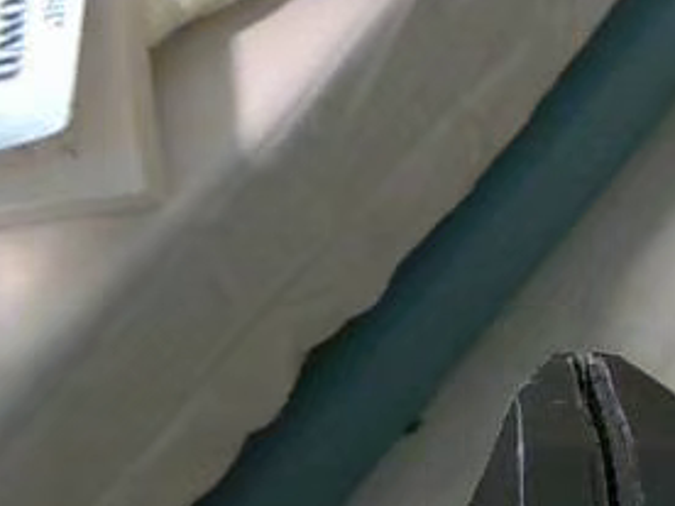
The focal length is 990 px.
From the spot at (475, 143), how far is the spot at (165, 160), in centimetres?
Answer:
16.8cm
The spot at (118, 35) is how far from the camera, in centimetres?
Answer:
33.5cm
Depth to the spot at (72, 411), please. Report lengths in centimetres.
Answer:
36.7cm
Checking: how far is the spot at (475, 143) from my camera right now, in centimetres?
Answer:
47.1cm
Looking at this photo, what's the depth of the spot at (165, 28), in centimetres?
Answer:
35.3cm
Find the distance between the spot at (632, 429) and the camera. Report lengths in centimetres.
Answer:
8.5cm
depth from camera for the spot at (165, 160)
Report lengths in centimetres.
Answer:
35.9cm
